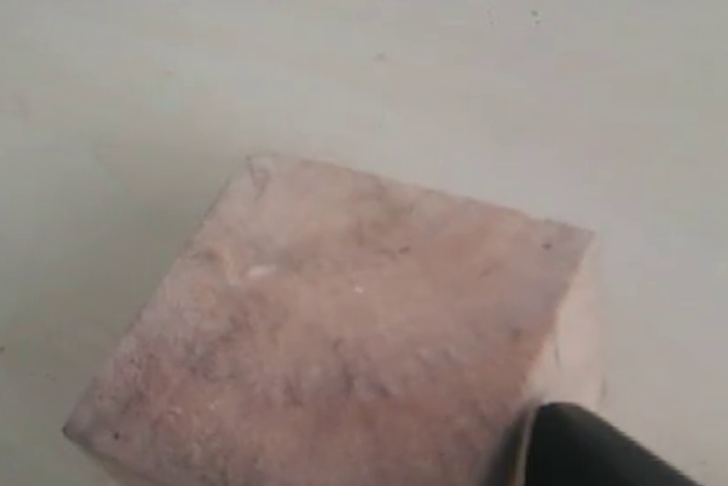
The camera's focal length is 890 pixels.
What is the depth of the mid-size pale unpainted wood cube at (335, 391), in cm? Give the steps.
True size ≈ 5.8 cm
Edges: (136, 322), (518, 455)
Apparent size = √((518 − 136)² + (455 − 322)²) = 404 px
Distance = focal length × true size ÷ apparent size = 890 × 5.8 ÷ 404 = 12.8 cm
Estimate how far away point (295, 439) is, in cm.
11.8
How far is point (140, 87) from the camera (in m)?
0.277
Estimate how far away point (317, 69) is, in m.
0.256
